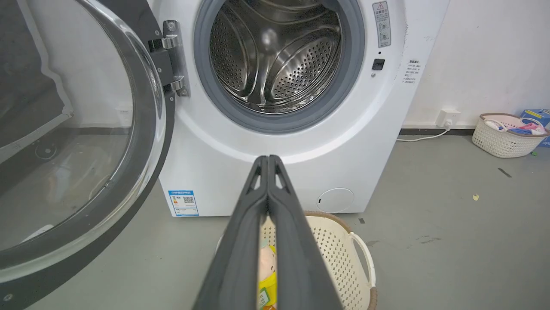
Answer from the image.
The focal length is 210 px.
- What's the range from the camera to the white washing machine located at (240, 172) in cm? Format: JSON
- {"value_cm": 54.3}
- How far away from the viewer does the point at (487, 189) sit in cm? Format: JSON
- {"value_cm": 80.4}
- Depth of the point at (502, 116) from the viewer in cm? Format: JSON
- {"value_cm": 105.5}
